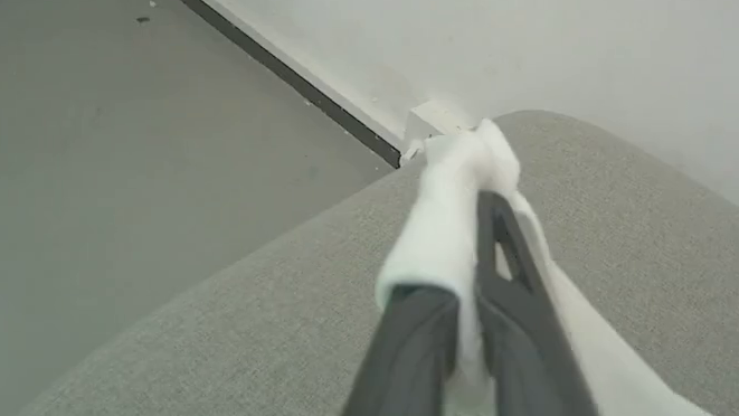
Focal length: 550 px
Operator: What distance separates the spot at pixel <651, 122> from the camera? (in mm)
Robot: About 565 mm
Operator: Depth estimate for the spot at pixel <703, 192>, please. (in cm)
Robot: About 43.6 cm
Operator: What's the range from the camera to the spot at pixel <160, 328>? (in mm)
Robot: About 305 mm
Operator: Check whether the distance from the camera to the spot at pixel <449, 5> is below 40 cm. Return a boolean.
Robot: False
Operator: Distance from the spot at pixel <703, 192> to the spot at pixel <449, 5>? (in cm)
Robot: About 42.5 cm
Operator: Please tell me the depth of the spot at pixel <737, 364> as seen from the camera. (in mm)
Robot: About 297 mm
